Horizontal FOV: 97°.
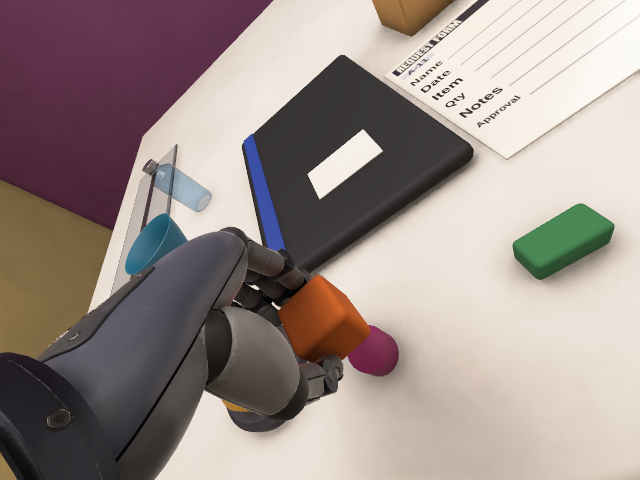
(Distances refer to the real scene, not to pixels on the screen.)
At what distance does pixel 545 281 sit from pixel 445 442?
14.2cm

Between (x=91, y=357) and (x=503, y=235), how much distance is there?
0.286m

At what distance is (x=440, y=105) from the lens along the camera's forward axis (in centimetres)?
36.5

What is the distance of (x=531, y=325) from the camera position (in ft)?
0.694

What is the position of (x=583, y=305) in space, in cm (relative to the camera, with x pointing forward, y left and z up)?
(20.1, -18.5, -4.6)

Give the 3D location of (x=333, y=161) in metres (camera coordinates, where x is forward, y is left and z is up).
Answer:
(0.397, -0.019, 0.109)

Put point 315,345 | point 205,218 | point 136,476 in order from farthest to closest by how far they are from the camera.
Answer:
point 205,218
point 315,345
point 136,476

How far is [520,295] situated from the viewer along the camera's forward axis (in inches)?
8.83

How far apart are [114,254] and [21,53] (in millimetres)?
1753

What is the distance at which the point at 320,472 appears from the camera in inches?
9.66

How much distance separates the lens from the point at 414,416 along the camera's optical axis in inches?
8.90

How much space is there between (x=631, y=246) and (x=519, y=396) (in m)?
0.132

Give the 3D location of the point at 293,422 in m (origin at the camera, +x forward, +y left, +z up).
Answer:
(0.280, 0.026, -0.179)

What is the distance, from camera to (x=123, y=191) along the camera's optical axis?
2.324 meters

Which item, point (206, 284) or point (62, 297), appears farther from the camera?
point (62, 297)

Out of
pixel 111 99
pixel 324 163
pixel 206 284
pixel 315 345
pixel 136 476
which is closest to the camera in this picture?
pixel 136 476

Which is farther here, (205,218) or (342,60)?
(205,218)

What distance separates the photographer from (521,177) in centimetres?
26.7

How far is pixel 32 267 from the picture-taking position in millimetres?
1855

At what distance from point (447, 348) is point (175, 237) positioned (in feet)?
1.249

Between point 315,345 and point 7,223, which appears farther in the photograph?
point 7,223

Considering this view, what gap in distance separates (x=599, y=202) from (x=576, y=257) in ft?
0.185

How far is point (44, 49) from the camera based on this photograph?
1.633m
